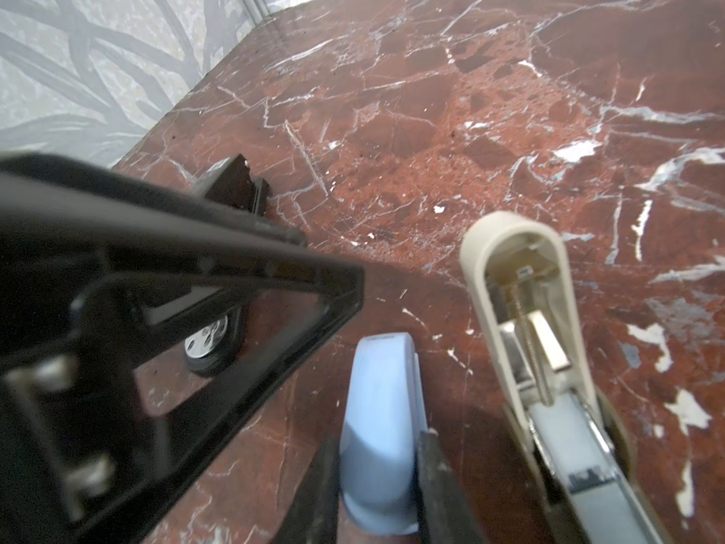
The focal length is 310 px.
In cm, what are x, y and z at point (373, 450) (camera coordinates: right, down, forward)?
(0.3, 5.0, 9.1)

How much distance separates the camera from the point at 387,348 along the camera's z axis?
11.5 cm

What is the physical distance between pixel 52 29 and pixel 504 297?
0.639 meters

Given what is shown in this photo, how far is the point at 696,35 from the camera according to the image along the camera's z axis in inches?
6.83

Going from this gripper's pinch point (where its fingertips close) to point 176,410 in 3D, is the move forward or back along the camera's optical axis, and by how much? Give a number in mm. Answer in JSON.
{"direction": "back", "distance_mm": 20}

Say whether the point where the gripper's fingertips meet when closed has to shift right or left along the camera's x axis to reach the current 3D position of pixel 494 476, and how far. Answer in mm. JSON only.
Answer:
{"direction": "right", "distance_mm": 43}

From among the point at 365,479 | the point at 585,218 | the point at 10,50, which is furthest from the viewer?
the point at 10,50

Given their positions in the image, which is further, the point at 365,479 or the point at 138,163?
the point at 138,163

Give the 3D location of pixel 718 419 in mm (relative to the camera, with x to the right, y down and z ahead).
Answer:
(110, 43, 90)

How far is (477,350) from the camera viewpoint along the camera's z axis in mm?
128

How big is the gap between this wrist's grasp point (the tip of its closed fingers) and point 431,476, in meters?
0.025

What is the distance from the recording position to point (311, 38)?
1.386ft

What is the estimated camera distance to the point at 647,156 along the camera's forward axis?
0.475 ft

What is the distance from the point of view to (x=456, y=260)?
0.507 feet

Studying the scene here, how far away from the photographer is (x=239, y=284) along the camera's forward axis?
0.067 meters

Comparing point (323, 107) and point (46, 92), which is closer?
point (323, 107)

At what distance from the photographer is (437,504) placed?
0.214 feet

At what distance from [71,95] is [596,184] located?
63.1cm

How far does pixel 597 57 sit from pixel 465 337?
0.202m

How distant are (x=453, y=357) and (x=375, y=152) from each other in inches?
6.22

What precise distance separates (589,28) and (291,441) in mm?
313

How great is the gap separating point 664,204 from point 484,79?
5.96 inches

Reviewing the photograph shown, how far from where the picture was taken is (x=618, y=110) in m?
0.166

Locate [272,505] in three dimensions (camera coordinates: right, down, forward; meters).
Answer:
(-0.037, 0.090, 0.127)

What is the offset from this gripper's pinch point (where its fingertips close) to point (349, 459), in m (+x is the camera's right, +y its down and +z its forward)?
(-0.006, 0.001, -0.003)

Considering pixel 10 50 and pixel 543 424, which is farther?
pixel 10 50

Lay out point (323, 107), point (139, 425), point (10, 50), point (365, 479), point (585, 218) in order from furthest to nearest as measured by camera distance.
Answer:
point (10, 50), point (323, 107), point (585, 218), point (365, 479), point (139, 425)
